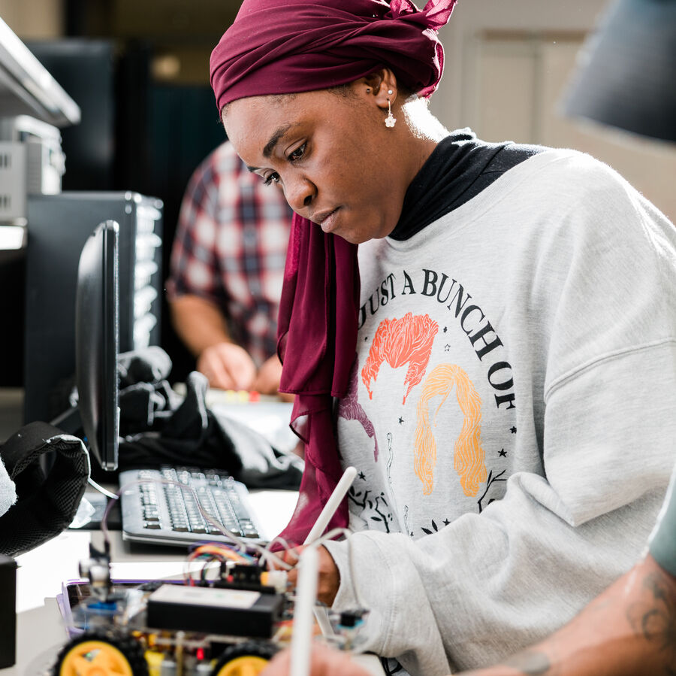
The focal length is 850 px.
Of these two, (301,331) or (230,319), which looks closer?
(301,331)

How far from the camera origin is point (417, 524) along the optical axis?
101 cm

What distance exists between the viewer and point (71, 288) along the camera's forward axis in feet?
5.55

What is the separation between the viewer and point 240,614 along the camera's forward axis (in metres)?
0.58

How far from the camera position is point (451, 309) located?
1.00 m

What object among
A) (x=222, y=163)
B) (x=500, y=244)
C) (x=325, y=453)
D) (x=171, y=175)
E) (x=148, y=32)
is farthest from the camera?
(x=148, y=32)

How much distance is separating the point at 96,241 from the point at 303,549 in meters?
0.69

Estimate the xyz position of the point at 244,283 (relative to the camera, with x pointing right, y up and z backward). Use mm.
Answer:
(-319, 185, -2887)

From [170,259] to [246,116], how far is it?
2.69m

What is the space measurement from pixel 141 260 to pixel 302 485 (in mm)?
807

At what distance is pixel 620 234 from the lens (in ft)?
2.91

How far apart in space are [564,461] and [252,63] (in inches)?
22.4

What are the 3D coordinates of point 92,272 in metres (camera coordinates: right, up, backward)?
(-0.36, 0.10, -1.26)

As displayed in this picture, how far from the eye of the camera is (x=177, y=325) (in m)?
2.91

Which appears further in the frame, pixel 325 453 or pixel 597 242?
pixel 325 453

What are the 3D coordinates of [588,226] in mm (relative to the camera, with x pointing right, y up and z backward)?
(264, 117, -893)

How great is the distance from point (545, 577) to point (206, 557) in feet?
1.07

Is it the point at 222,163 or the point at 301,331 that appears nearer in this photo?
the point at 301,331

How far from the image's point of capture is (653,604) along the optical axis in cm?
64

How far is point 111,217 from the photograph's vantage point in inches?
67.9

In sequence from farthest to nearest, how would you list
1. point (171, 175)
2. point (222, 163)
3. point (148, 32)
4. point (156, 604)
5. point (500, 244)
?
1. point (148, 32)
2. point (171, 175)
3. point (222, 163)
4. point (500, 244)
5. point (156, 604)

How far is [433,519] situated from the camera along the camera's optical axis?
100cm

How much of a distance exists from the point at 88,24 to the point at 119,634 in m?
4.69
